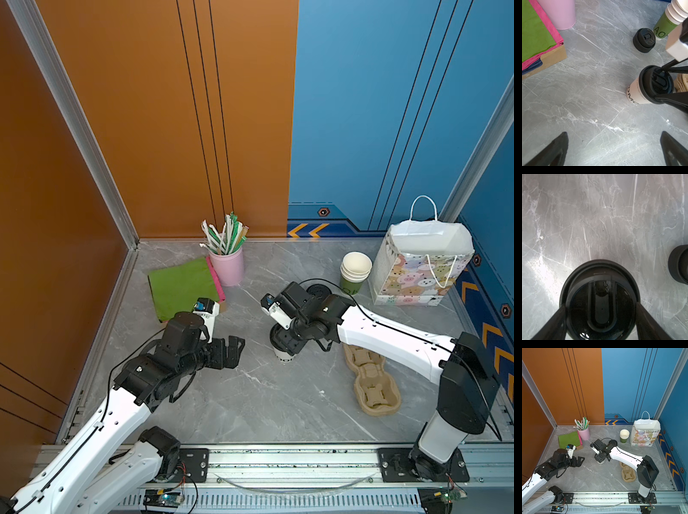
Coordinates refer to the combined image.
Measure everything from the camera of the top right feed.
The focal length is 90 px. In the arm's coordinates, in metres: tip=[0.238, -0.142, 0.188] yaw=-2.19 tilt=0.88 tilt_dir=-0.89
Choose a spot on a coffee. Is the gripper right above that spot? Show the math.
Coffee: at (638, 93)
Where the gripper would land: (592, 128)
Offset right in the picture ≈ 0.092 m
Offset up in the picture ≈ 0.074 m
Picture right, in the arm's axes = (cos(yaw), sin(yaw)) = (cos(-2.19), sin(-2.19)) = (-0.580, -0.814)
Picture up, in the arm's axes = (-sin(yaw), cos(yaw)) = (0.814, -0.580)
Move = offset right × picture right + offset up × picture up = 0.092 × (-0.580, -0.814) + 0.074 × (0.814, -0.580) = (0.007, -0.118) m
Goal = tip + move = (0.238, -0.142) + (0.007, -0.118) = (0.245, -0.260) m
Distance to move = √(0.007² + (-0.118)²) = 0.118 m
Lined up (within 0.02 m)? 0.118 ≥ 0.02, so no
